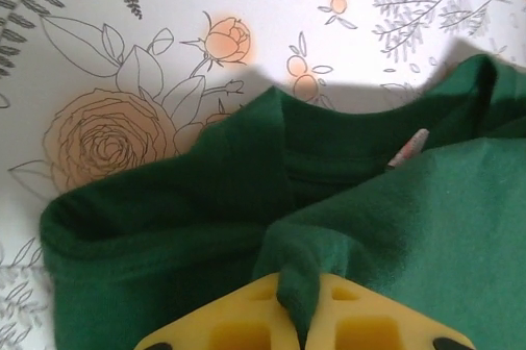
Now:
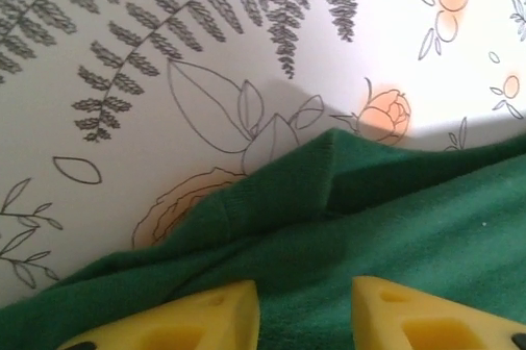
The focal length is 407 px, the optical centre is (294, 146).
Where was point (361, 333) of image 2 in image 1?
on the gripper
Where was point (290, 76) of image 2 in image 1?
[139, 17]
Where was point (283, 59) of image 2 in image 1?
[131, 5]
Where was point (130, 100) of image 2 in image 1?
[18, 47]
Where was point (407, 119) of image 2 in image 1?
[248, 38]
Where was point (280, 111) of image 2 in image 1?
[138, 43]
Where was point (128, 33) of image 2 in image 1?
[4, 0]
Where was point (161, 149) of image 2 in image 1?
[50, 79]
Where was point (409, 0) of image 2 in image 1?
out of view
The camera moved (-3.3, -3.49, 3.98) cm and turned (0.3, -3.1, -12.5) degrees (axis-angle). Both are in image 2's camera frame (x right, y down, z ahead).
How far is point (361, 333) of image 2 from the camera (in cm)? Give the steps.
Same point in image 1: it moves with the camera, so can't triangulate
Depth by eye ≈ 8.0 cm
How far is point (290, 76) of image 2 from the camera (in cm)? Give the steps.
Same point in image 1: (139, 17)
Lens distortion: small
Without the rotation = (139, 17) rotated by (-0.3, 3.1, 12.5) degrees = (194, -6)
Disparity in x = 194 - 290 = -96 px
Pixels from centre = 194 - 294 = -100 px
Depth = (focal length · move right - pixels from centre · move ahead) / disparity = (407 · (-3.3) - (-100) · 3.98) / (-96) = (-1343.1 - (-398)) / (-96) = -945.1 / (-96) = 9.8 cm
